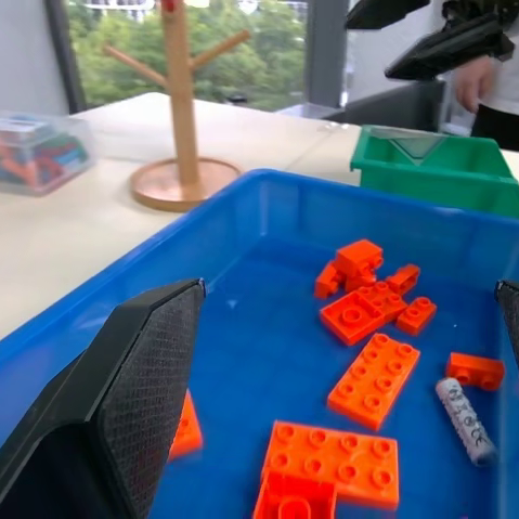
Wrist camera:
Measured across, the silver cylinder comes to 1.4 cm.
From the lens, the silver cylinder is about 21.7 cm away.
A ruler laid along the silver cylinder would read about 4.7 cm.
